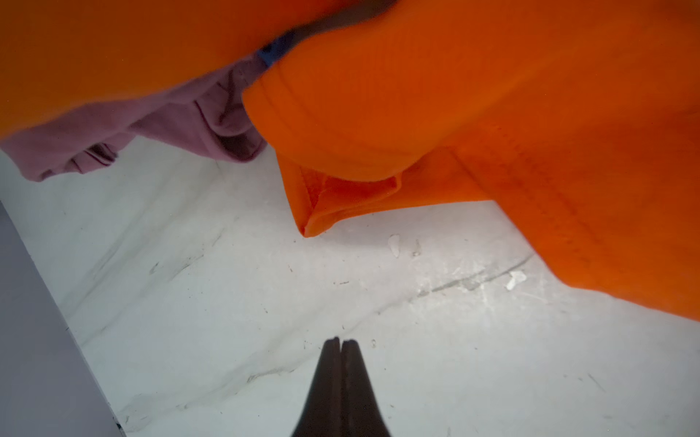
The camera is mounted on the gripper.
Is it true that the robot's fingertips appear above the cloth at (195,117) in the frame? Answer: Nope
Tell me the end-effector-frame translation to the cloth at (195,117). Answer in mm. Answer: Left by 66 mm, up by 75 mm, forward by 53 mm
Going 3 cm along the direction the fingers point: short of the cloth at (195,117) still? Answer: Yep
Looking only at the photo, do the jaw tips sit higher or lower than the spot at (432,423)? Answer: Higher
